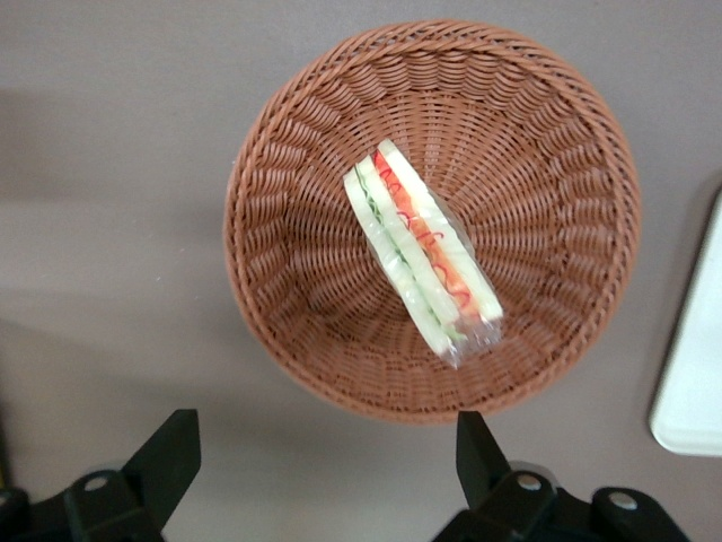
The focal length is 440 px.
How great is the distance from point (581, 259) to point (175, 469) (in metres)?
0.31

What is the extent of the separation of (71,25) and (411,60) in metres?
0.26

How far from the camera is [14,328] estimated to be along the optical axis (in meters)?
0.40

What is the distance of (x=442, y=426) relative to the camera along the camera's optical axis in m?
0.42

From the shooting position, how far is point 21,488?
0.46 meters

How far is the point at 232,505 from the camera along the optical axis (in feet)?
1.51

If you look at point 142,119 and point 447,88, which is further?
point 142,119

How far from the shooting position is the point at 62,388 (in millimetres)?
421

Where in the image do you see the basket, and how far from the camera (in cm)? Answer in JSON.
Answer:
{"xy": [293, 169], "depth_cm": 33.5}

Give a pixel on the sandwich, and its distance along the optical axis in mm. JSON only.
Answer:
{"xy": [420, 251], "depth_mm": 270}

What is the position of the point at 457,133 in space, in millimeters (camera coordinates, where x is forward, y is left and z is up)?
(325, -70, 107)

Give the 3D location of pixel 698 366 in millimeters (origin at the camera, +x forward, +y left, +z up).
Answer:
(390, -301, -80)

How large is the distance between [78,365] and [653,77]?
546mm

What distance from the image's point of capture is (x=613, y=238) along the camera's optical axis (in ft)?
1.01

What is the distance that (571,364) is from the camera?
1.094 ft

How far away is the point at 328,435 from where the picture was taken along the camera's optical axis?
42.8 centimetres

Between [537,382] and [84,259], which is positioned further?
[84,259]

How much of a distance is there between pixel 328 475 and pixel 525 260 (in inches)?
11.29

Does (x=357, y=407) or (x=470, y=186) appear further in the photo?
(x=357, y=407)
